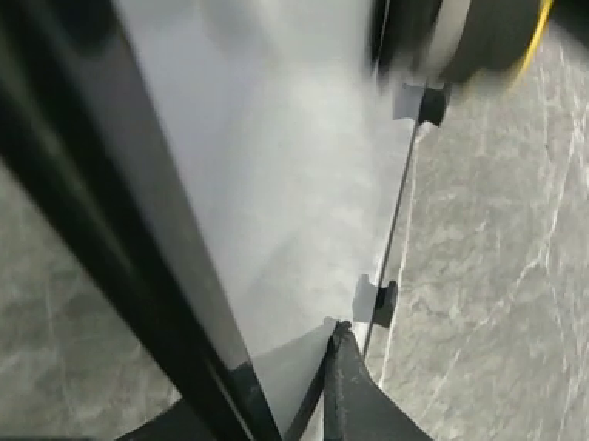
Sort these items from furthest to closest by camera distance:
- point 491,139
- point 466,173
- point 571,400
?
1. point 571,400
2. point 491,139
3. point 466,173

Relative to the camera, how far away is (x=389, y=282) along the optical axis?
0.38m

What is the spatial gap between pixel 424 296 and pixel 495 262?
0.10m

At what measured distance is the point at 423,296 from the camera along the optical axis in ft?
1.32

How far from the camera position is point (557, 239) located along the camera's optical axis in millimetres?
565

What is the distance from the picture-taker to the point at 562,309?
0.56 metres

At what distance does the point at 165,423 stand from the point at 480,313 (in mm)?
409

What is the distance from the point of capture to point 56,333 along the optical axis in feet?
0.77

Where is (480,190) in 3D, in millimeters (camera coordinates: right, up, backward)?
(146, 23, -469)

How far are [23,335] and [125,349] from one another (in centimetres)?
4.2

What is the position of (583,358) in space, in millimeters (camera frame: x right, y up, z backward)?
(295, -140, -592)

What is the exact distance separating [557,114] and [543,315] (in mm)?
200

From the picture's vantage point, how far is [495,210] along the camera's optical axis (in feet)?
1.58

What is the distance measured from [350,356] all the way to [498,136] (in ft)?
1.41

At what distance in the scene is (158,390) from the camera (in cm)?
26.0

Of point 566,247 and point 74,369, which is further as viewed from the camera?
point 566,247

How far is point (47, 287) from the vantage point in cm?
23.3

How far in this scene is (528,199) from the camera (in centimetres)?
52.6

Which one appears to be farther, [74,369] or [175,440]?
[74,369]

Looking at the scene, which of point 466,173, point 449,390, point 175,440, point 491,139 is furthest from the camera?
point 491,139

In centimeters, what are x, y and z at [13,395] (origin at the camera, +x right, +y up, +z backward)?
(-10.2, -6.4, -22.0)

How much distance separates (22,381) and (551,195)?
49.2 centimetres

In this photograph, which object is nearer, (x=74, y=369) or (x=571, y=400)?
(x=74, y=369)
